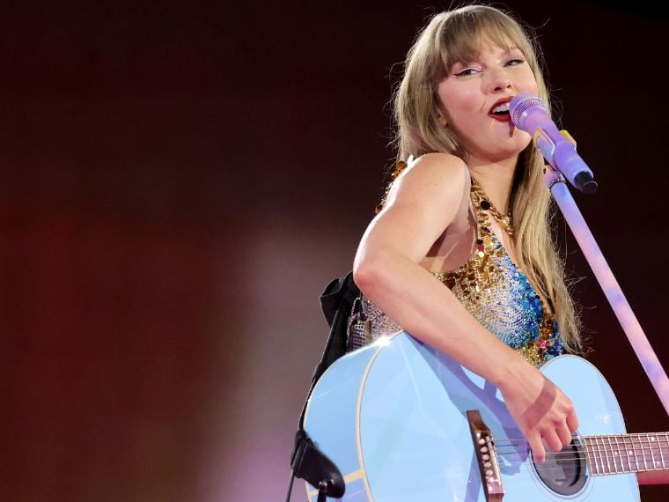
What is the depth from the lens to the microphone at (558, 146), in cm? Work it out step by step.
Edge pixels: (516, 95), (589, 192)
Real size across the view ≈ 18.2 cm
Apparent size = √((589 - 516)² + (192 - 95)²) = 121 px
Focal length ≈ 5070 px
Distance from the camera = focal length × real size / apparent size = 5070 × 18.2 / 121 = 762.6 cm
